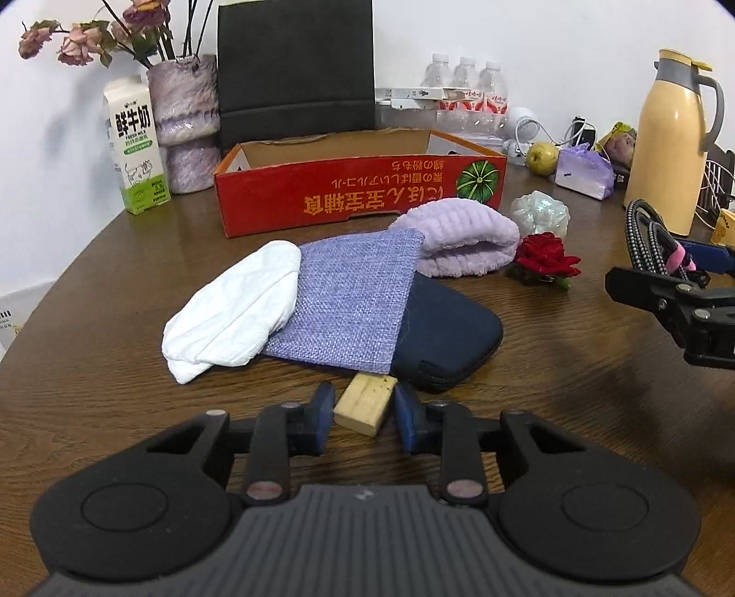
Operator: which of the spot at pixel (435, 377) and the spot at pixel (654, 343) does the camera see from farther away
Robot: The spot at pixel (654, 343)
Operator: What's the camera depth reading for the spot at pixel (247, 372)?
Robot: Around 188 millimetres
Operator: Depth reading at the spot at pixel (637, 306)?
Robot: Around 129 millimetres
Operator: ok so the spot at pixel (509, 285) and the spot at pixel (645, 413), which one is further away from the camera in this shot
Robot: The spot at pixel (509, 285)
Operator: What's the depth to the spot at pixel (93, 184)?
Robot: Around 533 millimetres
